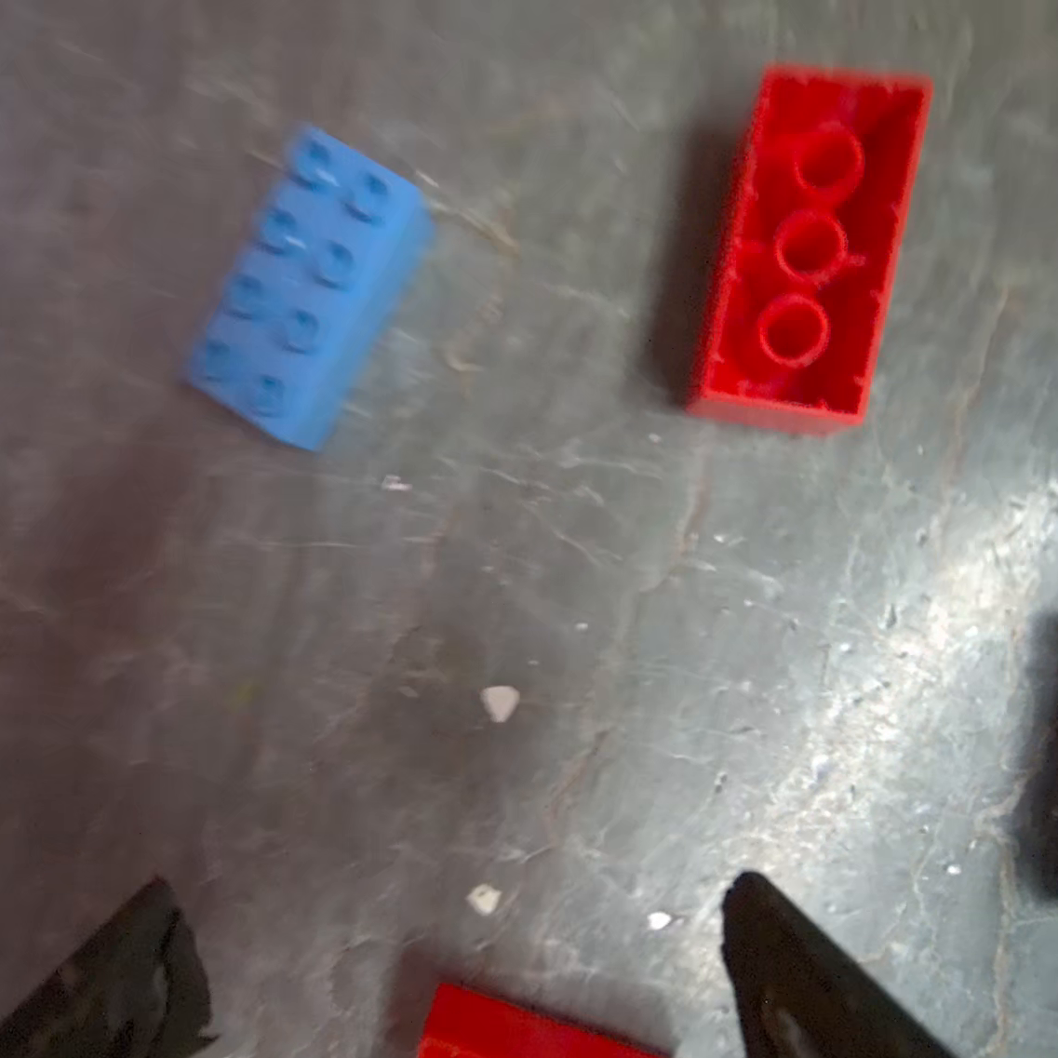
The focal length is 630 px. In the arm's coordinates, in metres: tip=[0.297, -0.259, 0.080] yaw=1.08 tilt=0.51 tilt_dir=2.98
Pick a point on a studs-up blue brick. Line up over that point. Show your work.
Studs-up blue brick: pixel (340, 238)
Going straight down, the gripper lands at: (502, 766)
Offset right in the image ≈ -0.035 m
Offset up in the image ≈ 0.121 m
Image right, in the arm's axes = (cos(yaw), sin(yaw)) = (cos(1.08), sin(1.08)) = (0.471, 0.882)
Image up, in the arm's axes = (-sin(yaw), cos(yaw)) = (-0.882, 0.471)
Move = offset right × image right + offset up × image up = -0.035 × (0.471, 0.882) + 0.121 × (-0.882, 0.471) = (-0.123, 0.026) m
Target = tip + move = (0.297, -0.259) + (-0.123, 0.026) = (0.174, -0.233) m
Length of the move = √((-0.123)² + 0.026²) = 0.126 m
Lined up to begin with (within 0.02 m)? 0.126 ≥ 0.02, so no
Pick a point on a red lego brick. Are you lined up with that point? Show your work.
Red lego brick: pixel (829, 156)
Going straight down, the gripper lands at: (502, 766)
Offset right in the image ≈ 0.071 m
Offset up in the image ≈ 0.129 m
Image right, in the arm's axes = (cos(yaw), sin(yaw)) = (cos(1.08), sin(1.08)) = (0.471, 0.882)
Image up, in the arm's axes = (-sin(yaw), cos(yaw)) = (-0.882, 0.471)
Move = offset right × image right + offset up × image up = 0.071 × (0.471, 0.882) + 0.129 × (-0.882, 0.471) = (-0.080, 0.123) m
Target = tip + move = (0.297, -0.259) + (-0.080, 0.123) = (0.217, -0.136) m
Length of the move = √((-0.080)² + 0.123²) = 0.147 m
Lined up (within 0.02 m)? 0.147 ≥ 0.02, so no
